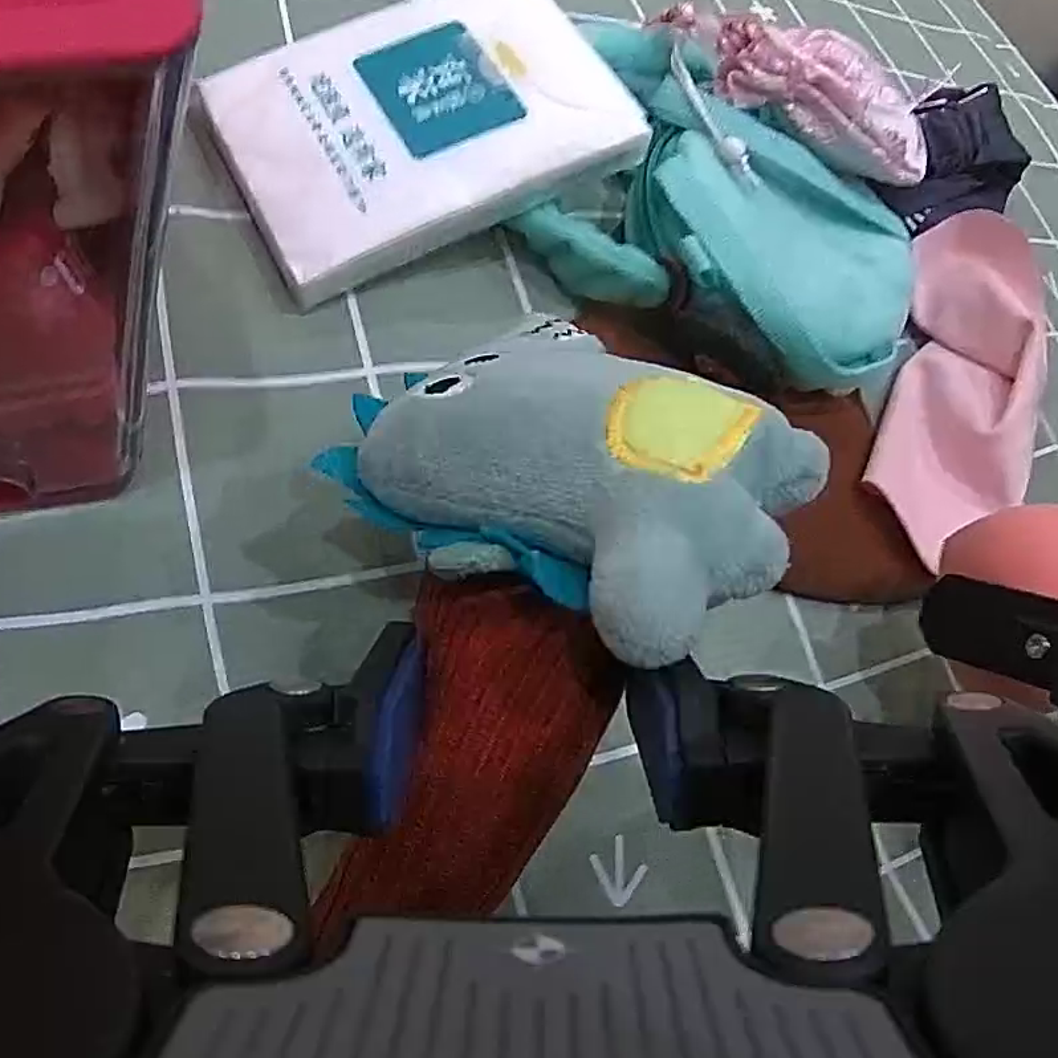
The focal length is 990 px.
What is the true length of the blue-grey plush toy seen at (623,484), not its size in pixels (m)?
0.061
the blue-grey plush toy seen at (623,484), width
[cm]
3.5
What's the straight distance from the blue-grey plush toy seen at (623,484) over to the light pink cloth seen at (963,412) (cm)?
19.7
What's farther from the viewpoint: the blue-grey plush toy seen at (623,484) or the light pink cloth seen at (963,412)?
light pink cloth
